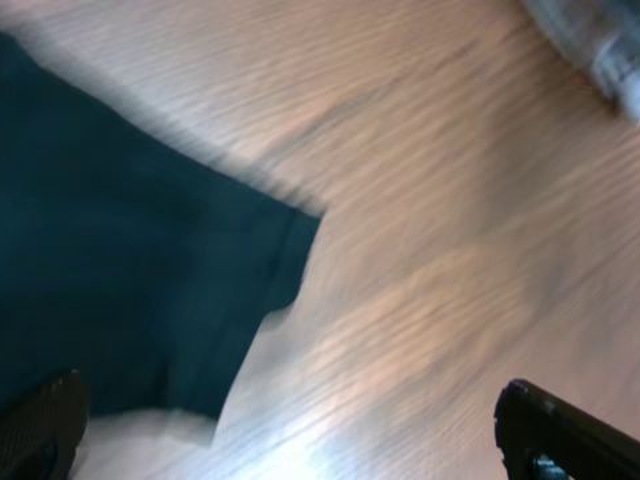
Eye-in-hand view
Question: does the gripper need to shift right to line up with the black fabric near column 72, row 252
a) Yes b) No
Answer: b

Question: Give the along-axis distance from the fingertip plane to the black fabric.
a) 7.1 centimeters b) 11.0 centimeters
Answer: b

